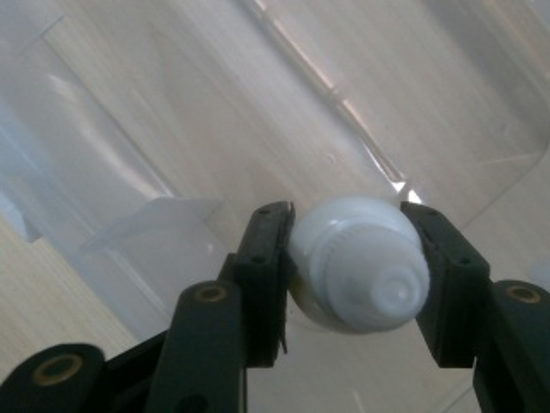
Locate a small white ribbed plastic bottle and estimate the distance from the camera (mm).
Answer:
[361,262], 69 mm

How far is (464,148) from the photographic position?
0.608 feet

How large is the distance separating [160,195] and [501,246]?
0.587 feet

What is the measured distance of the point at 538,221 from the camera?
0.18m

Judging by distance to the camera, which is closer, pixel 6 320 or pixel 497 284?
pixel 497 284

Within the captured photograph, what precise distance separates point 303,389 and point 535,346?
164 mm

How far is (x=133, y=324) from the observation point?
0.654ft

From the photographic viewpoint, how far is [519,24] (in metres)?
0.18

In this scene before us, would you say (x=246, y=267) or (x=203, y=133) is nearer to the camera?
(x=246, y=267)

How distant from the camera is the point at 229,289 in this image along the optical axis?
0.07 m

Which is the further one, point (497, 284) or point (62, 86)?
point (62, 86)

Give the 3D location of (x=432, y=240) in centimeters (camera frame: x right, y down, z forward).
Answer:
(3.6, 0.8, 8.3)

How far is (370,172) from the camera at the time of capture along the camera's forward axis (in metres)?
0.19

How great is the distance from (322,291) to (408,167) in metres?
0.13

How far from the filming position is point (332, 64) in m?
0.19

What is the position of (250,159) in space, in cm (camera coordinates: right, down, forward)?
(-1.2, -2.4, 19.2)

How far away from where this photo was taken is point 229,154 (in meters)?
0.19

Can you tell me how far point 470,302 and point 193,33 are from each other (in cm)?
17.9
